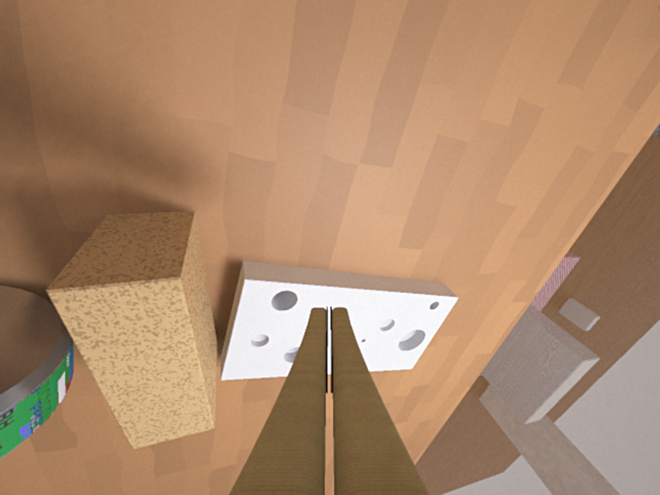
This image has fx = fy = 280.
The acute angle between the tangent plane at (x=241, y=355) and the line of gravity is 90°.
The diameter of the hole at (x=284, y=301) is 17 mm.
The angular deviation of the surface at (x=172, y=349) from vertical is 90°.
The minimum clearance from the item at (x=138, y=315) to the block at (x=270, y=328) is 5 mm.
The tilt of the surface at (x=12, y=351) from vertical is 0°.
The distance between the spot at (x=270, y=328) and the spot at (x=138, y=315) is 92 mm.
